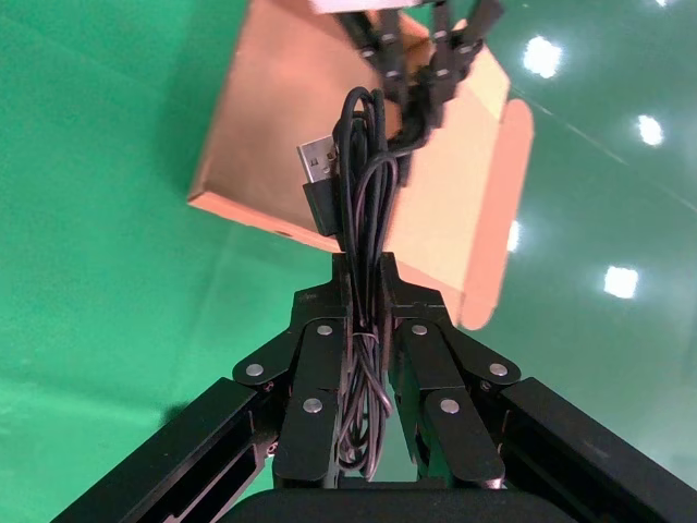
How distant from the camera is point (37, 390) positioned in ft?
1.15

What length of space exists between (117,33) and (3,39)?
0.257 feet

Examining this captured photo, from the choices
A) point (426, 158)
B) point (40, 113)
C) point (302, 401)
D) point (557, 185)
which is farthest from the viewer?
point (557, 185)

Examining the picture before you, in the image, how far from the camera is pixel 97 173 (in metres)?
0.37

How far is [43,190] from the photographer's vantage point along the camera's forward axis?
351 millimetres

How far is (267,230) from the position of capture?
1.368ft

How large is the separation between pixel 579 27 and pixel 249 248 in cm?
58.0

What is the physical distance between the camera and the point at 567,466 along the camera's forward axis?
0.09 m

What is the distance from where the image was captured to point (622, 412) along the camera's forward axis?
75.4 cm

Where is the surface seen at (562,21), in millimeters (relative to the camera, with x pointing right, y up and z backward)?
(295, 331, -661)

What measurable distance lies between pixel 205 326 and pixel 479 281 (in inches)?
12.52

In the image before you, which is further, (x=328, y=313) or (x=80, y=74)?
(x=80, y=74)

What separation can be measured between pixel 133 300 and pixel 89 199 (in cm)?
8.6

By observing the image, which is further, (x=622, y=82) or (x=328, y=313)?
(x=622, y=82)

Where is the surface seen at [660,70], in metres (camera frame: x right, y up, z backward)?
(0.512, 0.314, -0.790)

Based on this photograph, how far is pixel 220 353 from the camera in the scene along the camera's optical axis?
1.385 ft

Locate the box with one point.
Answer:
[307,131]

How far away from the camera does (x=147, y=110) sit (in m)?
0.39
